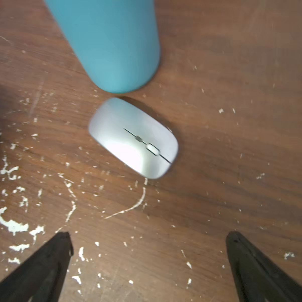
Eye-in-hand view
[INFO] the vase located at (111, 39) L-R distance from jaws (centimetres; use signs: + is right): -3.1
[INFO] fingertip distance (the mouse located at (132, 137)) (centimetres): 11.0
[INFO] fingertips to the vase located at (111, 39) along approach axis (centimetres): 11.4
